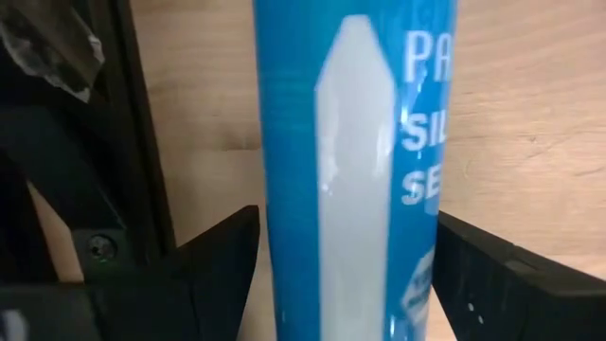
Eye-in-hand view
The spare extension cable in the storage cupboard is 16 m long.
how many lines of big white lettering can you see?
Three
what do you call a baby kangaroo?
A joey
I need the actual distance from the point at (323, 119) to the point at (228, 147), not the on-screen one.
Straight line: 4.8 centimetres.
How much extra distance from the camera does the point at (579, 250) have compared with the blue silicone tube seen at (352, 114)?
My estimate is 4.1 centimetres.
Tell me if the point at (131, 175) is beyond 3.8 centimetres from the camera.
yes
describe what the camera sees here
A blue and white tube with white lettering sits between black gripper jaws over a light wood surface, with a black frame-like object on the left.
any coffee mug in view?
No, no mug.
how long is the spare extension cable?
The spare extension cable is 16 m long.
